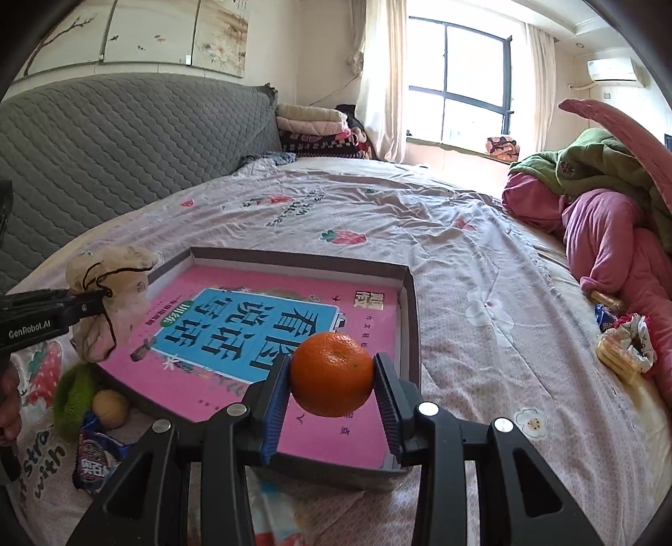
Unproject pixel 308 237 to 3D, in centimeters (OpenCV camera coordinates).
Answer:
(-4.2, -9.4, 42.4)

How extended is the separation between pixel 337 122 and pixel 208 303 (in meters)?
1.820

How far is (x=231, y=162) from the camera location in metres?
1.144

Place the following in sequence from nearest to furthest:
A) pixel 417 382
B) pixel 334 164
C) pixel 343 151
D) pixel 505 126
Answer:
1. pixel 417 382
2. pixel 334 164
3. pixel 343 151
4. pixel 505 126

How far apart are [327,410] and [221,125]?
140.7 cm

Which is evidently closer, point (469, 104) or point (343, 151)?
point (343, 151)

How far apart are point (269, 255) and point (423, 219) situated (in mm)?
365

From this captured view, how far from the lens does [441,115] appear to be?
2.525 meters

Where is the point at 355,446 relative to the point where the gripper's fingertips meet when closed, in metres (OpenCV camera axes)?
(0.012, 0.055, 0.006)

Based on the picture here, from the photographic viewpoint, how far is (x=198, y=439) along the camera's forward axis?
6.2 cm

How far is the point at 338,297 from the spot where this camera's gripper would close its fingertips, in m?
0.153

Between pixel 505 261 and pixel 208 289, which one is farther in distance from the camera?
pixel 505 261

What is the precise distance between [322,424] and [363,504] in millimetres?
59

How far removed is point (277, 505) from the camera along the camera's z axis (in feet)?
0.346

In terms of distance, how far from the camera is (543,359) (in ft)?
0.642

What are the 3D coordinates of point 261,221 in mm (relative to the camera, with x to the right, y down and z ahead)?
(-143, -144, 484)

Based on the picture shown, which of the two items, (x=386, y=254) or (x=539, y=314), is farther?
(x=386, y=254)

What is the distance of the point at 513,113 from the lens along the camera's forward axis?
6.843ft

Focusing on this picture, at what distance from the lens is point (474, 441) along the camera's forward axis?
0.060 m

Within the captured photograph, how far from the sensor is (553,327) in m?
0.228

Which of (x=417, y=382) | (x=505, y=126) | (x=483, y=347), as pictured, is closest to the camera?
(x=417, y=382)

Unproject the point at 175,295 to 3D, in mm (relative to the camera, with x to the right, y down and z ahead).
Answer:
(-195, 1, 276)

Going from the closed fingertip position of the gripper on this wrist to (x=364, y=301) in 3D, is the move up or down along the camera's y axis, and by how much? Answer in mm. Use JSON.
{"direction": "up", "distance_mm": 29}

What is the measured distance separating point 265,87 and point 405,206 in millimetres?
1686

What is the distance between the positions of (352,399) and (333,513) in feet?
0.251

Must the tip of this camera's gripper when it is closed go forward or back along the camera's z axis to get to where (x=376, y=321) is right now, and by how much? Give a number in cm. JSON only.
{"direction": "forward", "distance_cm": 11.3}

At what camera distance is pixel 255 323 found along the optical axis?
23.7cm
